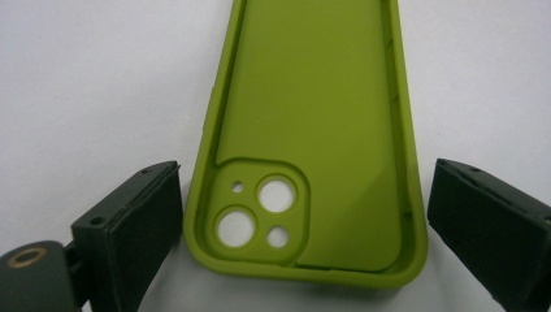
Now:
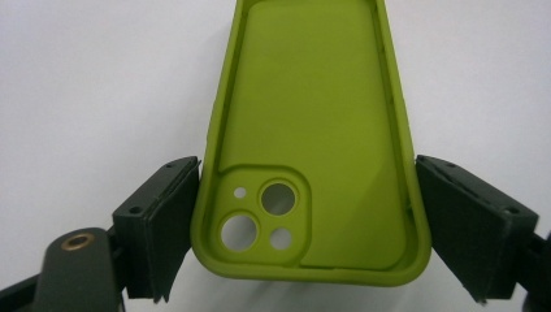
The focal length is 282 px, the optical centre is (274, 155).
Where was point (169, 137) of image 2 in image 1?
[152, 56]
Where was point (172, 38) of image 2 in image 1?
out of view
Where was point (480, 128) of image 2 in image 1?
[520, 90]
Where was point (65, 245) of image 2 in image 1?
on the gripper
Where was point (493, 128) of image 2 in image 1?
[535, 91]
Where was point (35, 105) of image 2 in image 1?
out of view
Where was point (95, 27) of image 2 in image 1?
out of view
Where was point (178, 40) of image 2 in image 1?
out of view
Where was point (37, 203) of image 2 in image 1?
out of view
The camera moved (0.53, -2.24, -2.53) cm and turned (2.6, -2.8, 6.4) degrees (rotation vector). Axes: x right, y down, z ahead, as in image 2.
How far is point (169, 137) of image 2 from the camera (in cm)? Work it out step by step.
Same point in image 1: (152, 56)
Lens distortion: small
With the camera's turn undone = (152, 56) rotated by (-2.6, 2.8, -6.4) degrees = (160, 85)
Parallax in y = 85 - 137 = -52 px
Pixels from centre = 85 - 155 = -70 px
Depth = (focal length × move down - pixels from centre × move ahead) / parallax = (282 × (-2.24) - (-70) × (-2.53)) / (-52) = (-631.68 - 177.1) / (-52) = -808.78 / (-52) = 15.6 cm
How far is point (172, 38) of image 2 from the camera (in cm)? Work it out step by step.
Same point in image 1: out of view, so can't triangulate
Depth by eye ≈ 19.1 cm
